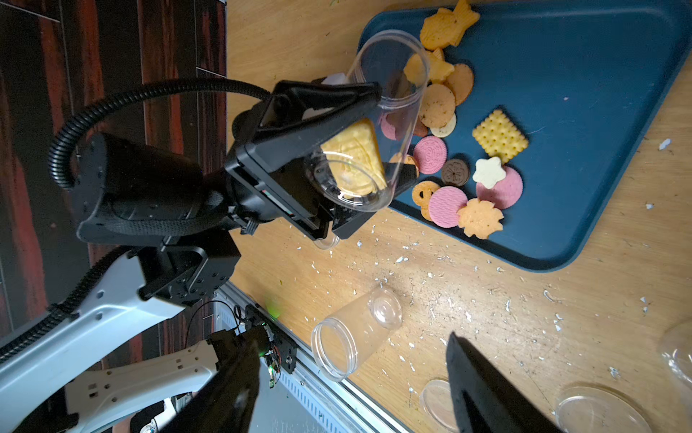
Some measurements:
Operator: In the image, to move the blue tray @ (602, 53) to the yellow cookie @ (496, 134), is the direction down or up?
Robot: down
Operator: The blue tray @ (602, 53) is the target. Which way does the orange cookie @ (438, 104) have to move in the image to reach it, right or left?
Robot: right
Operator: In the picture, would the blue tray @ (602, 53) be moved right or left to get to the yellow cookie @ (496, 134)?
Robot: left
